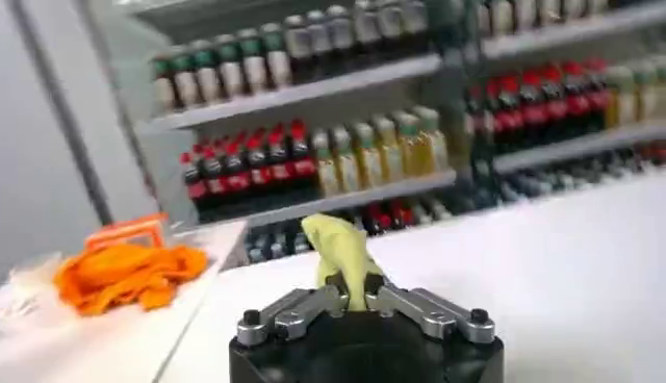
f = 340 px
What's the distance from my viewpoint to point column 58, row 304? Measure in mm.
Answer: It's 631 mm away.
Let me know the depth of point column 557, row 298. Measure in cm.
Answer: I'd estimate 36.9 cm.
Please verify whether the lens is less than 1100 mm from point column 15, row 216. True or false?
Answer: False
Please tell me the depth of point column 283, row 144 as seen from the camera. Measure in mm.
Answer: Roughly 1094 mm from the viewpoint.
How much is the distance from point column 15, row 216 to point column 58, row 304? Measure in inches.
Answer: My estimate is 59.6 in.
